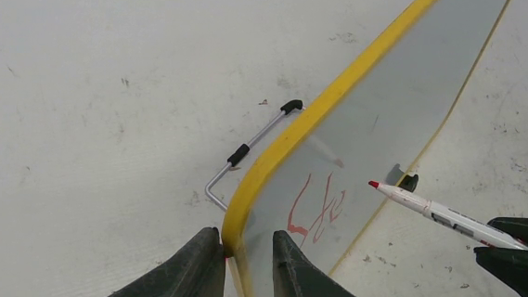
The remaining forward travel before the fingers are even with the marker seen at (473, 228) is 0.041 metres.
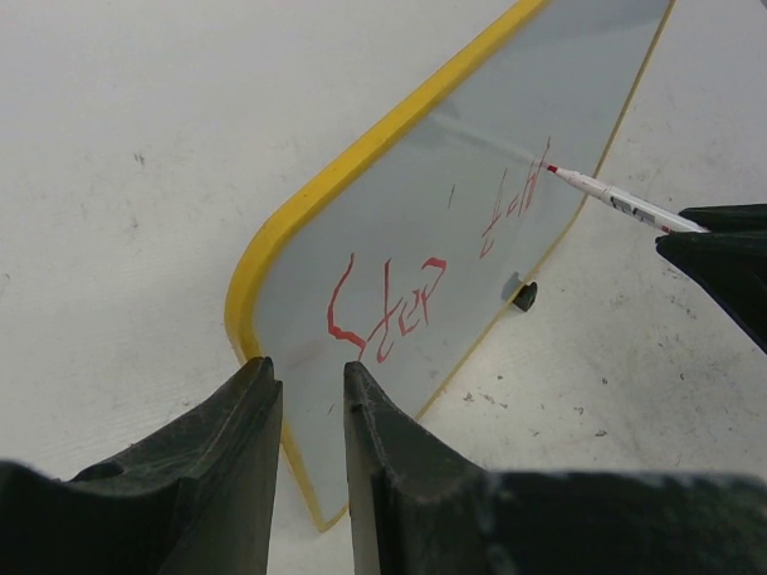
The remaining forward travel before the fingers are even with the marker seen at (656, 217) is 0.136 metres.
